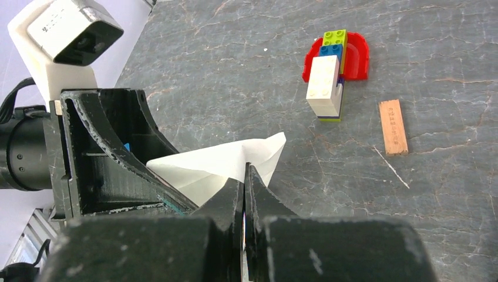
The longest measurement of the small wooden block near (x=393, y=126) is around three inches.
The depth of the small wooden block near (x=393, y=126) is thirteen inches.
